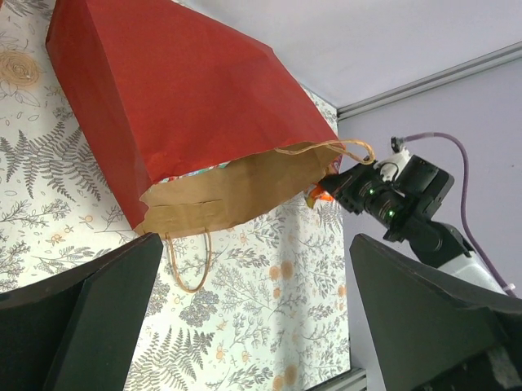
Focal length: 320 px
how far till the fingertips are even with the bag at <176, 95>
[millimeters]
191mm
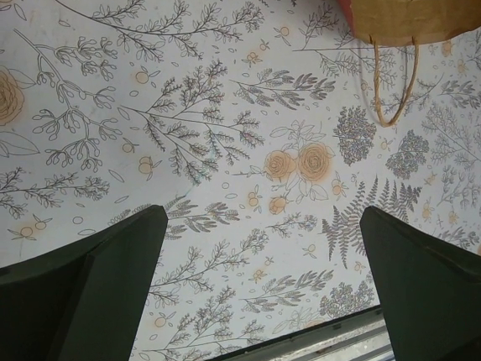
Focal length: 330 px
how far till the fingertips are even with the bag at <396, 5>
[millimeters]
278mm
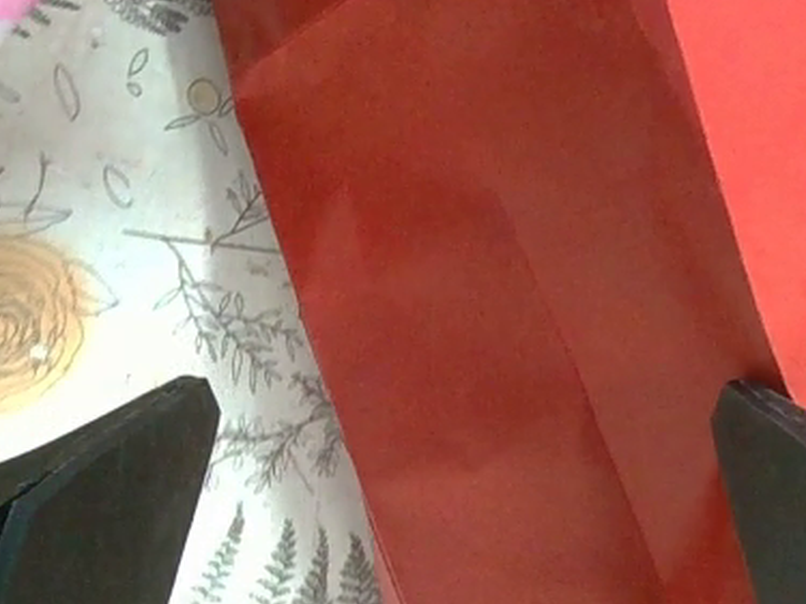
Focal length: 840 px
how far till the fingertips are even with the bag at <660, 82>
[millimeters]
32mm
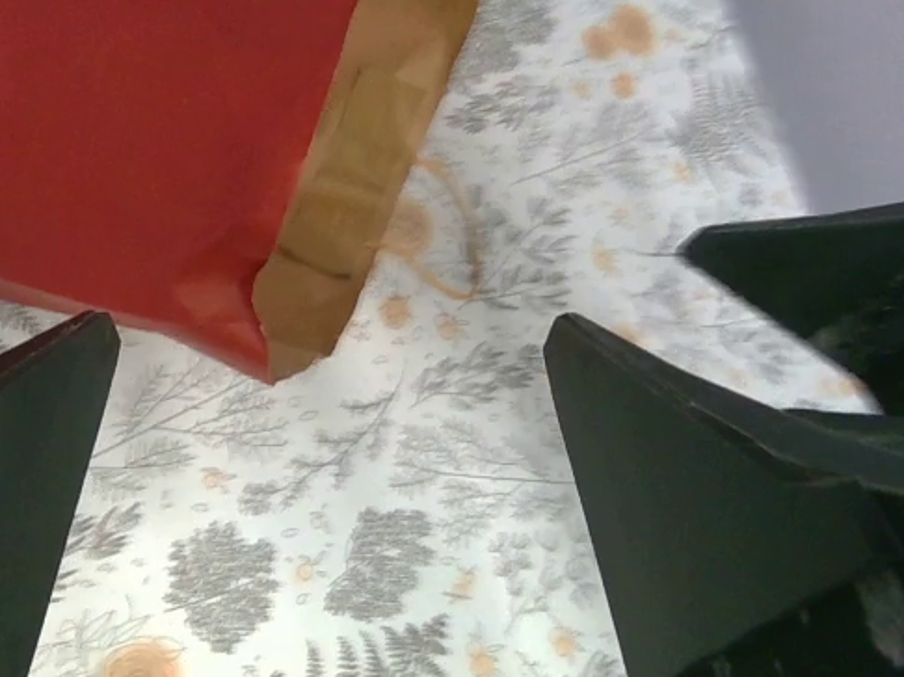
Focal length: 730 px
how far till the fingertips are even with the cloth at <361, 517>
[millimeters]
60mm
